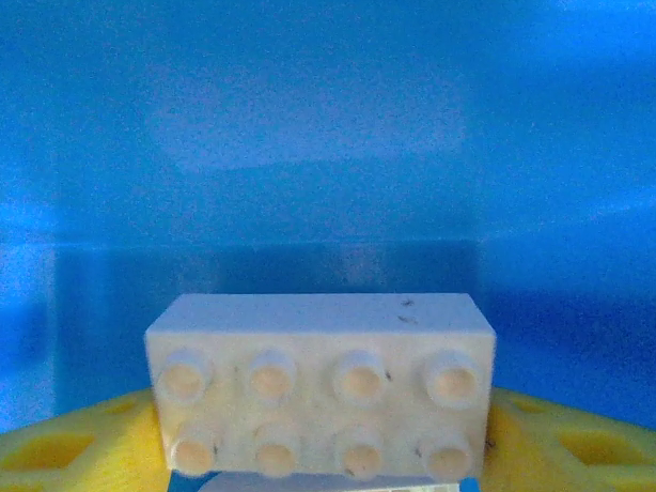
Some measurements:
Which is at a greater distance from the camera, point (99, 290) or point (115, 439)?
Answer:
Farther: point (99, 290)
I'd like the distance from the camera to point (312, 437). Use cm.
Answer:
The camera is 8.1 centimetres from point (312, 437).
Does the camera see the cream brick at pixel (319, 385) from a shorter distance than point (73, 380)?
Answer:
Yes.
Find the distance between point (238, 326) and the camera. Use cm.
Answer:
Close to 7.8 centimetres.
